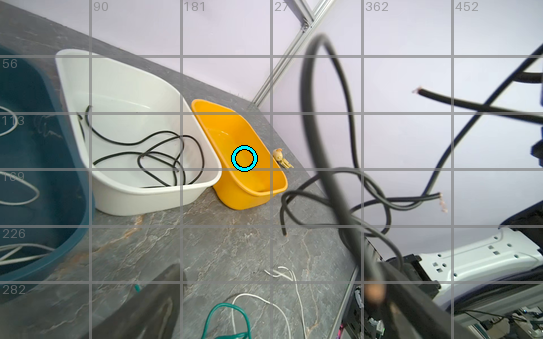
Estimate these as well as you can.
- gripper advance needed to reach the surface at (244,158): 0.390 m
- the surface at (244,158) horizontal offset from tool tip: left 0.074 m
